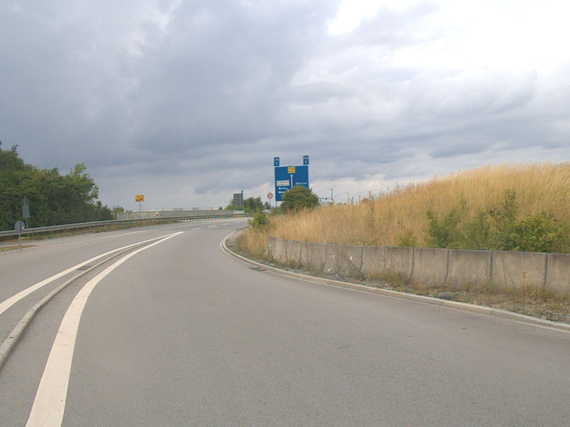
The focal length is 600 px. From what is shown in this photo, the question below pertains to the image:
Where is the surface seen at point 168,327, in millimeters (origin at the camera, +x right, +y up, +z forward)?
(-1619, -1507, 8261)

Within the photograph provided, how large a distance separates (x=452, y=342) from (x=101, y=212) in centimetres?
5592

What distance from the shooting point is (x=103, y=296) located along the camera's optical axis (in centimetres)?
1183

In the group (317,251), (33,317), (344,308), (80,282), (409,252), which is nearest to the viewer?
(33,317)

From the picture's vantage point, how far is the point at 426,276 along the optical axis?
1230cm

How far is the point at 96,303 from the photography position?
10.8 metres

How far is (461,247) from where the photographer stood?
12901mm

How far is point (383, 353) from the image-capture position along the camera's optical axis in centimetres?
659

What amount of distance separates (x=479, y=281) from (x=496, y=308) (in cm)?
204

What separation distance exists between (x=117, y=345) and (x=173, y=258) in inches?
666

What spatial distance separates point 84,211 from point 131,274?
42546 mm

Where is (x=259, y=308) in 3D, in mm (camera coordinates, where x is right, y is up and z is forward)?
(-415, -1488, 9793)

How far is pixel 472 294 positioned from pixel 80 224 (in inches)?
2024

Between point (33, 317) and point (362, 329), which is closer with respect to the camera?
point (362, 329)

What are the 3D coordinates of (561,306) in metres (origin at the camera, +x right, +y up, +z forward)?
(4.17, -1.35, 9.17)

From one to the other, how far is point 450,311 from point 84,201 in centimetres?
5117

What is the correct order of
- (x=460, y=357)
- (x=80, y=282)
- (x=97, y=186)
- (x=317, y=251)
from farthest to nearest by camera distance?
(x=97, y=186) > (x=317, y=251) > (x=80, y=282) > (x=460, y=357)

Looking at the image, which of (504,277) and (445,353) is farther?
(504,277)

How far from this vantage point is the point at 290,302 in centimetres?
1065

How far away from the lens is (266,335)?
7.70 m

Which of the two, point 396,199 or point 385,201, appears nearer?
point 396,199

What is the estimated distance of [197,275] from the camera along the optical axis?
1661cm

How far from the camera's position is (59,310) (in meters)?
10.0
